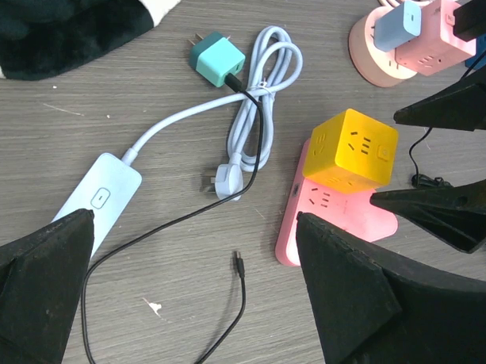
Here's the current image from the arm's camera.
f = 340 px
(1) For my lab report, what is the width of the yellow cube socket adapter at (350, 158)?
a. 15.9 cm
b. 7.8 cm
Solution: b.
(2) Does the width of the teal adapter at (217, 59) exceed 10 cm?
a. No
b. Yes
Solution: a.
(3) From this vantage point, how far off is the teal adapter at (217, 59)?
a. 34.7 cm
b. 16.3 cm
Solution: a.
